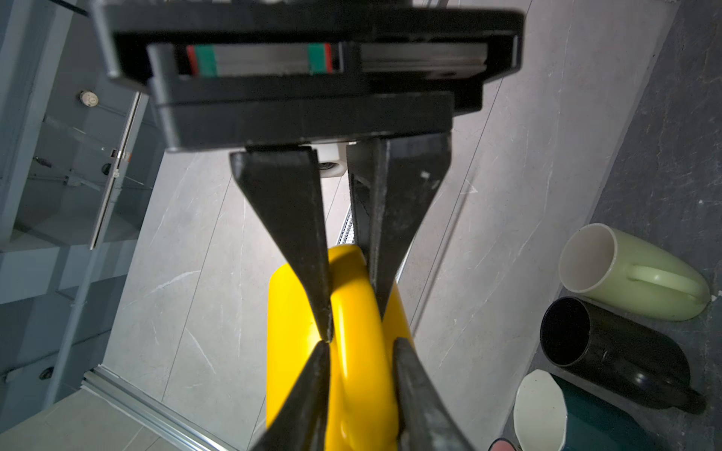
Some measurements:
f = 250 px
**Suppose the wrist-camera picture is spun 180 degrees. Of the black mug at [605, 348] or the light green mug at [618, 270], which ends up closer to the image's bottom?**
the light green mug

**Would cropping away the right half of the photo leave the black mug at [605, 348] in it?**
no

